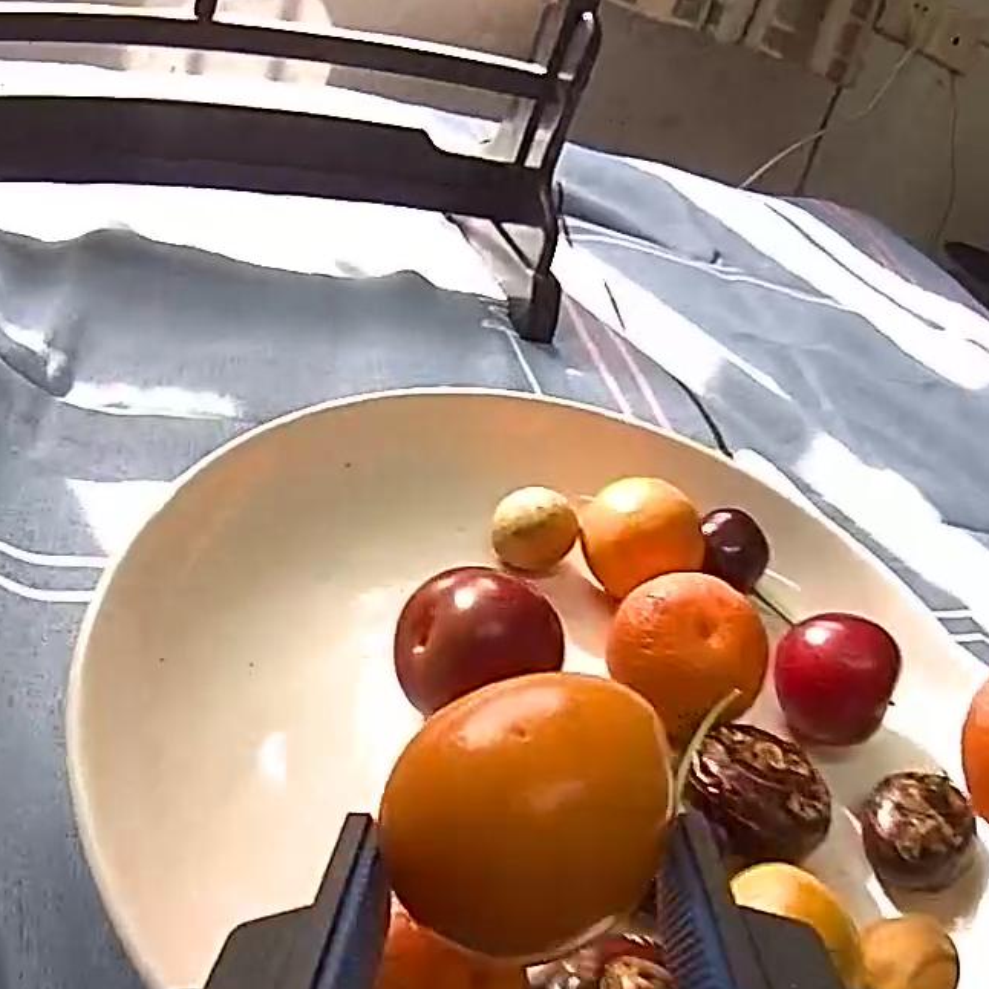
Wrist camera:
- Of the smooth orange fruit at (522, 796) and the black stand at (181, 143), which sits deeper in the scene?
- That would be the black stand.
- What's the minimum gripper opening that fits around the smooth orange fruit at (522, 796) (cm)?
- Roughly 3.7 cm.
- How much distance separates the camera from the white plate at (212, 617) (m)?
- Its depth is about 0.224 m.
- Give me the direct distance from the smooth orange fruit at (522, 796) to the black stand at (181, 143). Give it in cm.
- Roughly 38.4 cm in a straight line.
